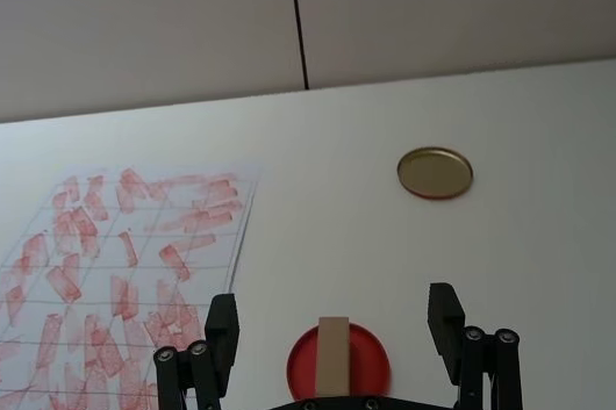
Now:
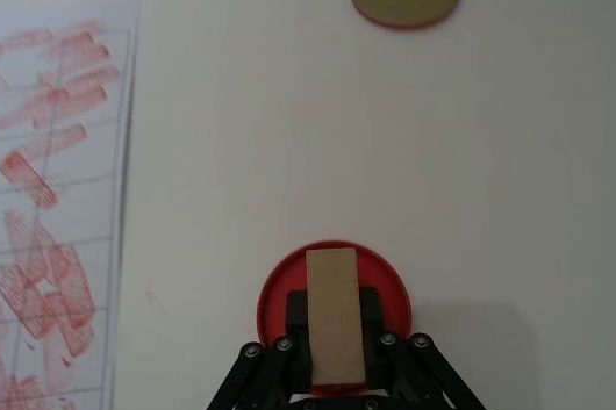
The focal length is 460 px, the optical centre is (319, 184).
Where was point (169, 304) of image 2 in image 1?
[250, 351]
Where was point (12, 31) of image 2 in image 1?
[181, 174]
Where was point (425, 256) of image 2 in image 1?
[427, 345]
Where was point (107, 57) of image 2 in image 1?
[236, 195]
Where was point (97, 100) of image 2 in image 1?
[225, 220]
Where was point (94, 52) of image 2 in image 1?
[228, 192]
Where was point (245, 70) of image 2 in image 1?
[322, 213]
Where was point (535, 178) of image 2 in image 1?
[512, 304]
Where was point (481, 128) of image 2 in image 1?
[477, 267]
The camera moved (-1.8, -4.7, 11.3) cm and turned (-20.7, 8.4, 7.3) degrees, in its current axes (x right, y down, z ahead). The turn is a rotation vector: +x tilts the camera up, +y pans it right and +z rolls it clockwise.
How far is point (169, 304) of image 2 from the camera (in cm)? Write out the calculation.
Match in image 1: (250, 351)
Lens distortion: small
With the camera's turn undone = (250, 351) rotated by (20.7, -8.4, -7.3) degrees = (196, 192)
Disparity in y = 192 - 304 = -112 px
Pixels from centre = 192 - 184 = 8 px
Depth = (focal length × move down - pixels from centre × move ahead) / disparity = (460 × (-4.7) - 8 × 11.3) / (-112) = (-2162 - 90.4) / (-112) = -2252.4 / (-112) = 20.1 cm
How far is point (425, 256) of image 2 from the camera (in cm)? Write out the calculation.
Match in image 1: (427, 345)
Lens distortion: small
With the camera's turn undone = (427, 345) rotated by (20.7, -8.4, -7.3) degrees = (361, 162)
Disparity in y = 162 - 256 = -94 px
Pixels from centre = 162 - 184 = -22 px
Depth = (focal length × move down - pixels from centre × move ahead) / disparity = (460 × (-4.7) - (-22) × 11.3) / (-94) = (-2162 - (-248.6)) / (-94) = -1913.4 / (-94) = 20.4 cm
